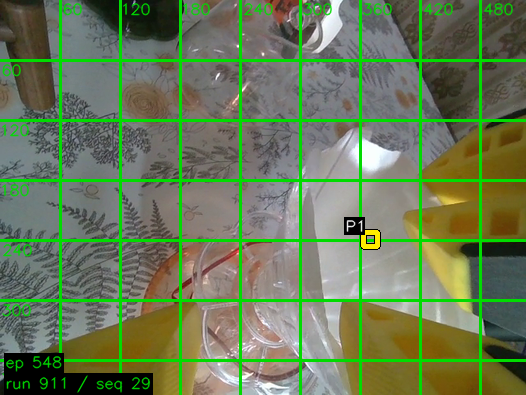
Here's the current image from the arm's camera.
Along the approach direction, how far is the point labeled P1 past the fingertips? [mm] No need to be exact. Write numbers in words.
sixty millimetres
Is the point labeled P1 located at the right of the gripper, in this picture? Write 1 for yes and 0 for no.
1
